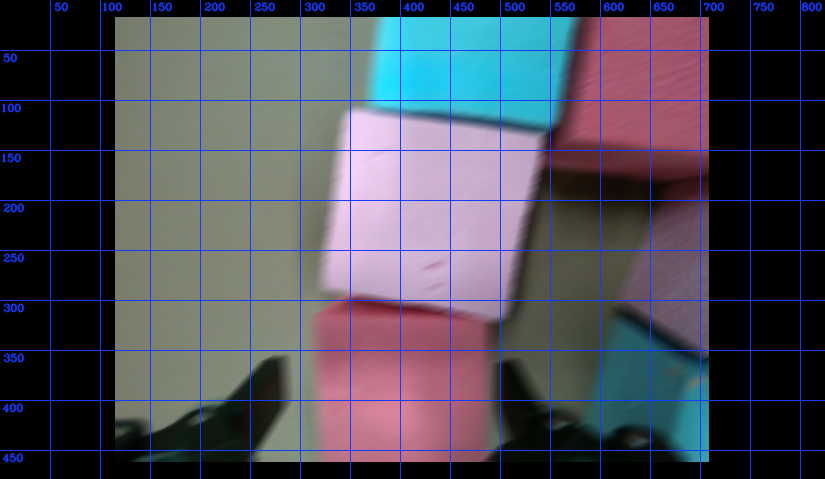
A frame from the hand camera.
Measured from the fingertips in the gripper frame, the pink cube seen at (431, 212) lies 16 mm to the right, 76 mm up and 42 mm back.
